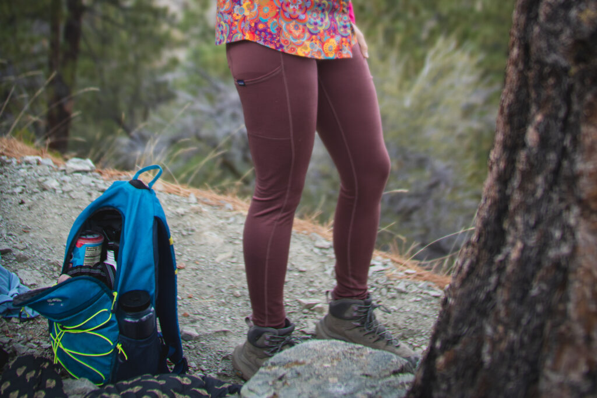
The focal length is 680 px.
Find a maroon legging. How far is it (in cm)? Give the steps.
Position in the image: (288, 155)
Endpoints: (283, 324), (305, 57)
Size in the image = √((305 − 283)² + (324 − 57)²) = 268 px
Real size ≈ 58.9 cm
Depth = focal length × real size ÷ size in the image = 680 × 58.9 ÷ 268 = 149.4 cm
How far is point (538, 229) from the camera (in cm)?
107.6
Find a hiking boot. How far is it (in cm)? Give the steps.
Position in the image: (361, 327)
Endpoints: (328, 313), (420, 358)
Size in the image = √((420 − 328)² + (358 − 313)²) = 102 px
Real size ≈ 24.6 cm
Depth = focal length × real size ÷ size in the image = 680 × 24.6 ÷ 102 = 164.0 cm
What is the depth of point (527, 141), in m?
1.09
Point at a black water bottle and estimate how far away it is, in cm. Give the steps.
Position in the image: (136, 314)
Endpoints: (133, 290), (139, 340)
Size in the image = √((139 − 133)² + (340 − 290)²) = 50 px
Real size ≈ 10.7 cm
Depth = focal length × real size ÷ size in the image = 680 × 10.7 ÷ 50 = 145.5 cm
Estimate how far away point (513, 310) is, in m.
1.08
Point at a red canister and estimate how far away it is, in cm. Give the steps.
Position in the image: (87, 249)
Endpoints: (76, 266), (98, 233)
Size in the image = √((98 − 76)² + (266 − 233)²) = 40 px
Real size ≈ 9.0 cm
Depth = focal length × real size ÷ size in the image = 680 × 9.0 ÷ 40 = 153.0 cm
